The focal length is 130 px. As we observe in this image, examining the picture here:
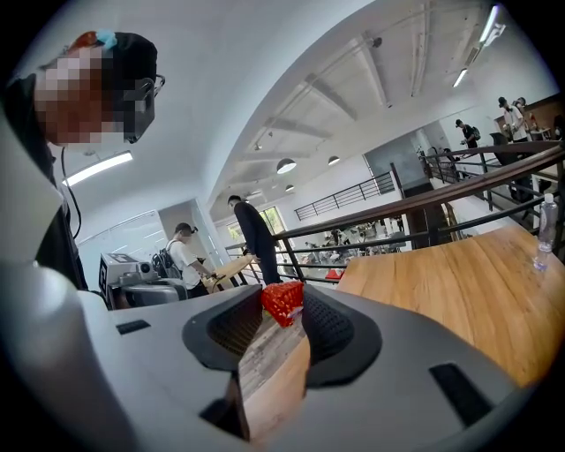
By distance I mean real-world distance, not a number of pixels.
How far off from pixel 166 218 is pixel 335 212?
19.314ft

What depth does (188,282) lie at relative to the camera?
1.203 m

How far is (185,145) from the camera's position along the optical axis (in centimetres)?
201.7

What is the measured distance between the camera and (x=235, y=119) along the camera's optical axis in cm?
105.3

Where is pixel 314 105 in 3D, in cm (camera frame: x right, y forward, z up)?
(79.7, 261.8, 291.4)

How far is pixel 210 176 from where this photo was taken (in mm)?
1955

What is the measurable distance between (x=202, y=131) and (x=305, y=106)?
2.405 m

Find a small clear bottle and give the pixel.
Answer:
[546, 234]

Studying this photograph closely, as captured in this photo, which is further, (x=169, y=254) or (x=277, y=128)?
(x=277, y=128)

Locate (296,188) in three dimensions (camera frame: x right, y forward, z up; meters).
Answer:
(0.708, 6.699, 1.803)

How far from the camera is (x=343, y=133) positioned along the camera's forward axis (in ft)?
13.679

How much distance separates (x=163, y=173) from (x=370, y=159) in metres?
6.120

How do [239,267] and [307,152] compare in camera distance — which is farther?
[307,152]

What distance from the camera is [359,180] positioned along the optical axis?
4.604m

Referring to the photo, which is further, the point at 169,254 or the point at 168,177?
the point at 168,177

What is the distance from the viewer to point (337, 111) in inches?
119.77

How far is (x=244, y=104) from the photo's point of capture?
902 millimetres

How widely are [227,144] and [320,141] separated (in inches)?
174.58
